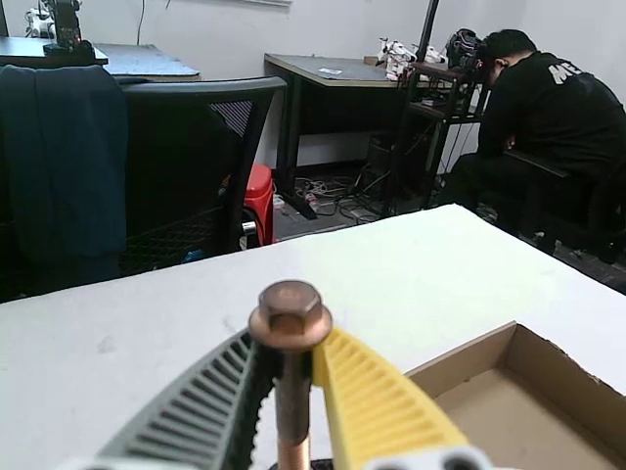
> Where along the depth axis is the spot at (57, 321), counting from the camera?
about 45 centimetres
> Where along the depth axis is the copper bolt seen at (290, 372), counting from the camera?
about 12 centimetres
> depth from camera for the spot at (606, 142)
about 143 centimetres
